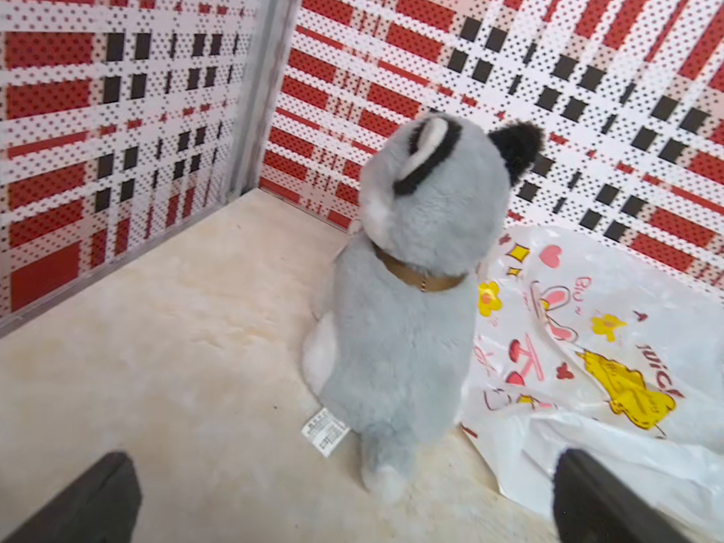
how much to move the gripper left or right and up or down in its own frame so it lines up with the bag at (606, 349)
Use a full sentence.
It's 26.3 cm right and 21.2 cm down in the gripper's frame.
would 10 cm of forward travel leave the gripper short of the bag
Yes.
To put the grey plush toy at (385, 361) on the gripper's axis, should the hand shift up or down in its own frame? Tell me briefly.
It's down.
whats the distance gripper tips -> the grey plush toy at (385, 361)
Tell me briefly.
21.0 cm.
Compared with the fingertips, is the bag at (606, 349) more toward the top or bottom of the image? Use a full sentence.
The bag at (606, 349) is closer to the top edge than the fingertips.
